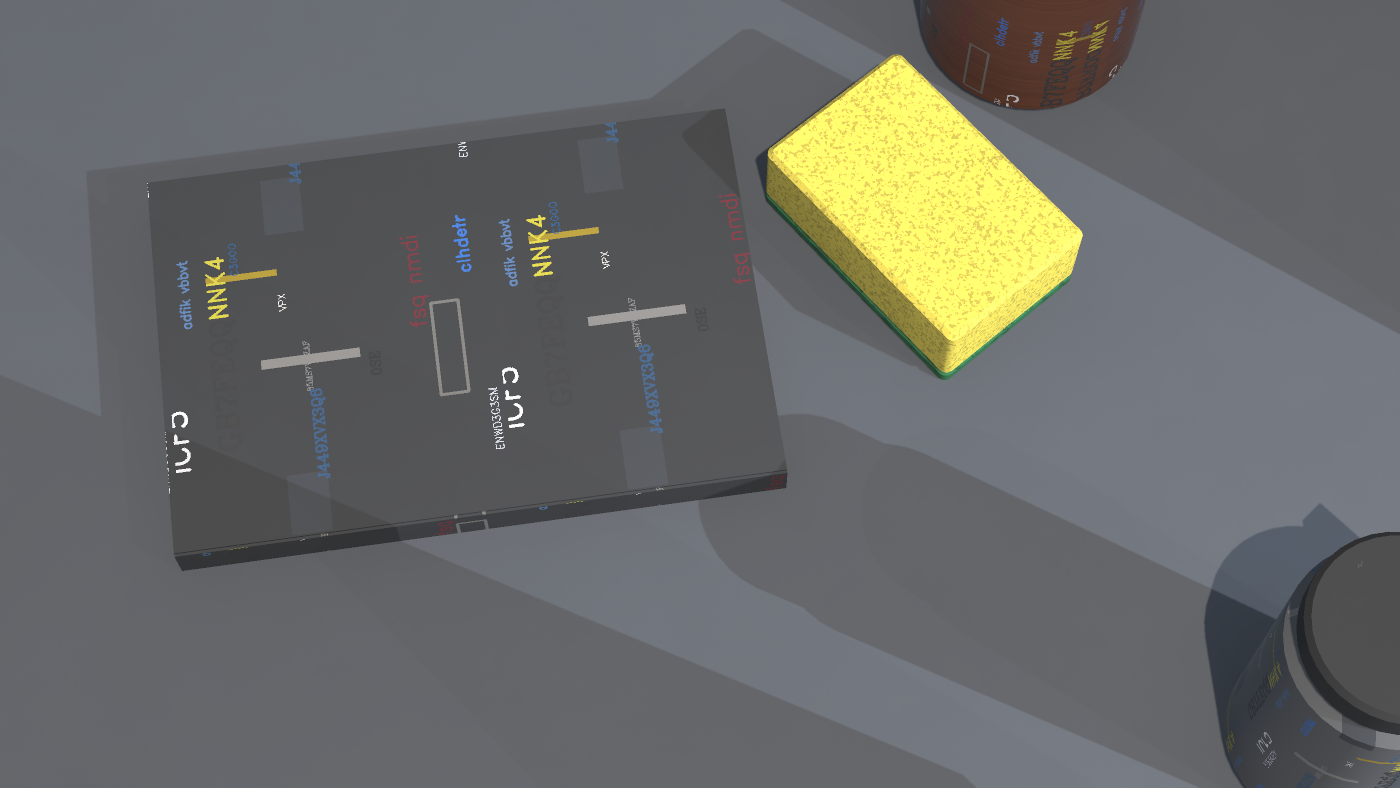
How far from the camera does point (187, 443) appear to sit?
958 mm

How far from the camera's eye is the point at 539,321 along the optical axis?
0.977 metres

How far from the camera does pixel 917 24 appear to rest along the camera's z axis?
1.046 metres

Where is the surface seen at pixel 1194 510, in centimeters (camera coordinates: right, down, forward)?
(18.1, 4.3, 96.5)

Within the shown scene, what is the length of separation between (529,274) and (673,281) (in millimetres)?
54

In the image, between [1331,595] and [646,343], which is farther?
[646,343]

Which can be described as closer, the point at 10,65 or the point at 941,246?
the point at 941,246

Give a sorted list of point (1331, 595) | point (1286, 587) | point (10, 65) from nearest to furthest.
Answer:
point (1331, 595) → point (1286, 587) → point (10, 65)

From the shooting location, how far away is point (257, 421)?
961 mm

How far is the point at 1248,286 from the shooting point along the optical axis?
1.001 metres

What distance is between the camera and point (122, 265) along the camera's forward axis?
100.4cm

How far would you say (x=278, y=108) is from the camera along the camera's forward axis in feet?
3.384

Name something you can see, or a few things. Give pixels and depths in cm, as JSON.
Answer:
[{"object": "book", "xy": [459, 339], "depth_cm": 97.4}]

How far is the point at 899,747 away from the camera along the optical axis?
929 mm

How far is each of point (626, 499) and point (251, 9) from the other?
0.861 ft

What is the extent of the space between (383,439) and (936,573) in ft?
0.679

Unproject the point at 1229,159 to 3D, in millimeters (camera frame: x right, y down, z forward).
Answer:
(206, -91, 1022)

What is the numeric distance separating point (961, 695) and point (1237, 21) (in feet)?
0.996
